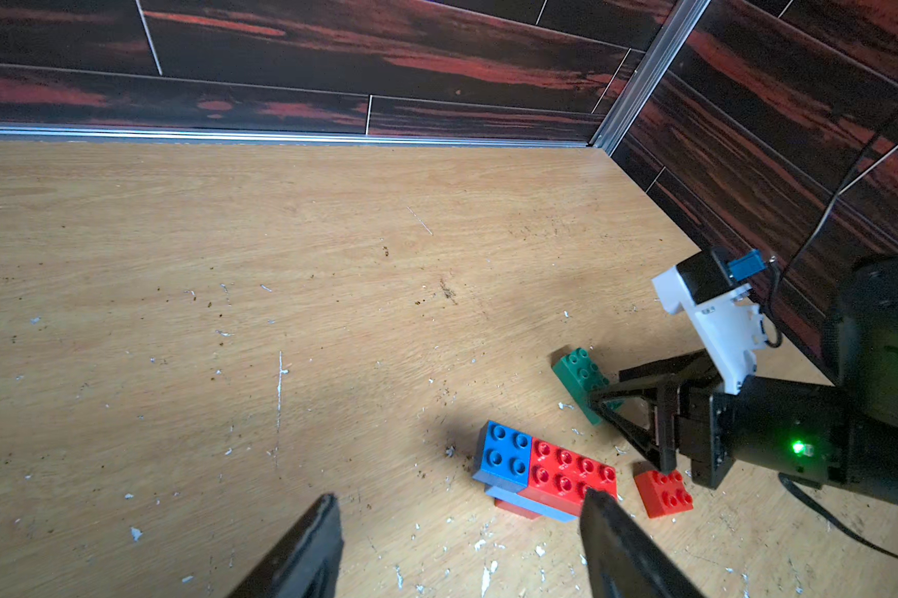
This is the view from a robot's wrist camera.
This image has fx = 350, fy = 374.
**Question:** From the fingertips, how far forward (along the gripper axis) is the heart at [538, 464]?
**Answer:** Approximately 3.8 in.

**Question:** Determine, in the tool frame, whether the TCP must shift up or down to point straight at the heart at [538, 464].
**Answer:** Down.

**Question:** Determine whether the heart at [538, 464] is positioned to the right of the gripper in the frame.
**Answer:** Yes.

